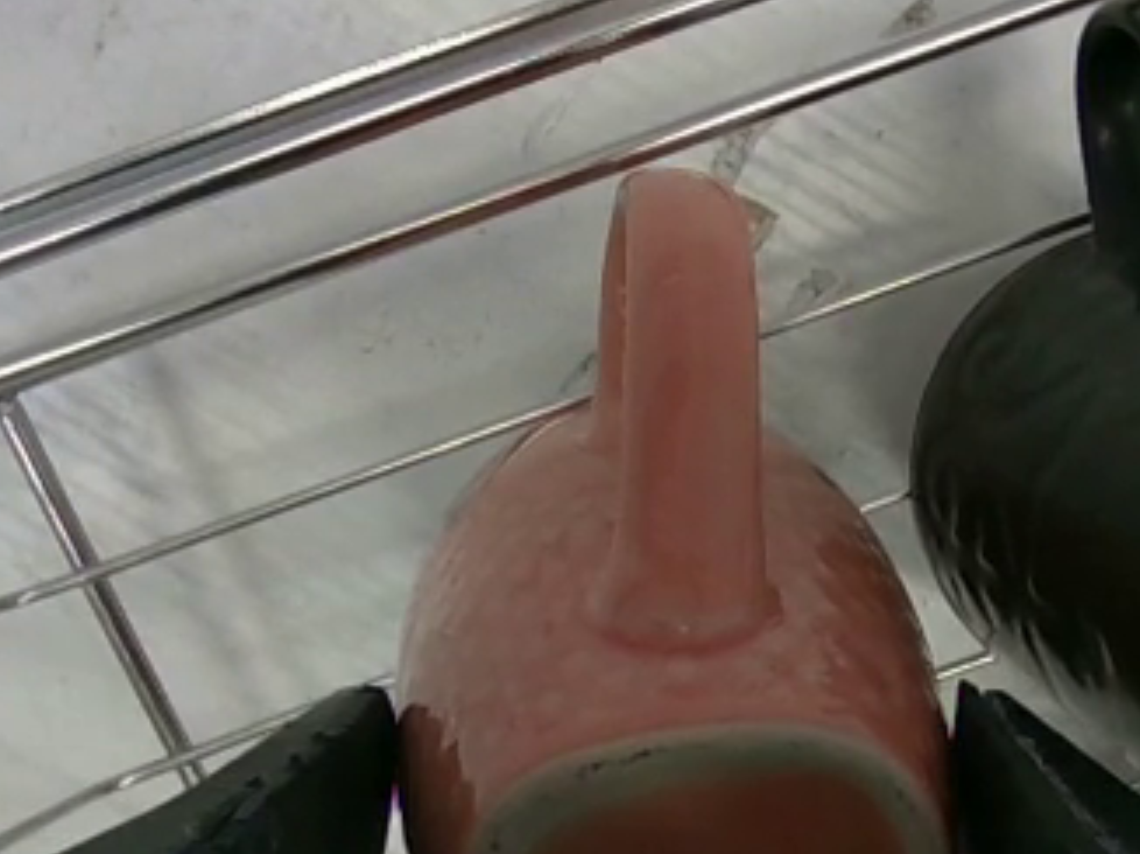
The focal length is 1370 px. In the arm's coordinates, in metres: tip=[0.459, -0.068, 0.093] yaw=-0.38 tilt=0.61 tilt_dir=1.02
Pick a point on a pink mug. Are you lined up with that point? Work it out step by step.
Pink mug: pixel (680, 827)
Where the gripper would land if it went straight down: (660, 785)
Offset right in the image: about -0.001 m
Offset up in the image: about 0.011 m (measured parallel to the ground, though from here the point appears below the landing spot)
Image right, in the arm's axes = (cos(yaw), sin(yaw)) = (cos(-0.38), sin(-0.38)) = (0.929, -0.371)
Image up, in the arm's axes = (-sin(yaw), cos(yaw)) = (0.371, 0.929)
Move = offset right * image right + offset up * image up = -0.001 * (0.929, -0.371) + 0.011 * (0.371, 0.929) = (0.003, 0.011) m
New position = tip + move = (0.459, -0.068) + (0.003, 0.011) = (0.462, -0.057) m
Length of the move = sqrt(0.003^2 + 0.011^2) = 0.011 m
Lined up (within 0.02 m)? 0.011 < 0.02, so yes
